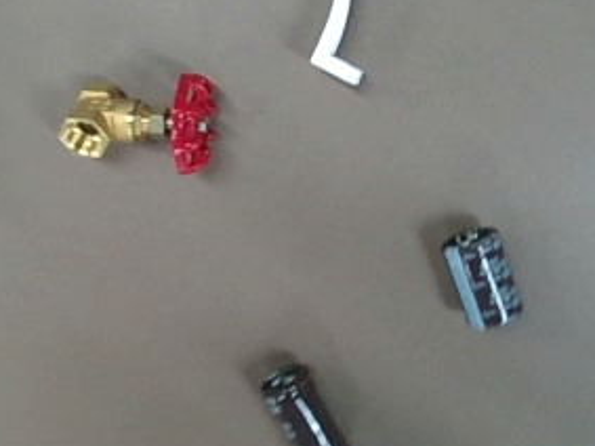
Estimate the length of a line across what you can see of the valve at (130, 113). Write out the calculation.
True size ~ 7.0 cm
Edge pixels: (77, 104), (212, 127)
Size in pixels = sqrt((212 - 77)**2 + (127 - 104)**2) = 137 px
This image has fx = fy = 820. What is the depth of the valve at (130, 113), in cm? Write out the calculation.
Depth = focal length * true size / size in pixels = 820 * 7.0 / 137 = 41.9 cm
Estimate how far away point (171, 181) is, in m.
0.45
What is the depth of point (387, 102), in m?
0.43
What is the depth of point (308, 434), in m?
0.44
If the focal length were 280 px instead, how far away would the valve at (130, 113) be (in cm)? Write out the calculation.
Depth = focal length * true size / size in pixels = 280 * 7.0 / 137 = 14.3 cm
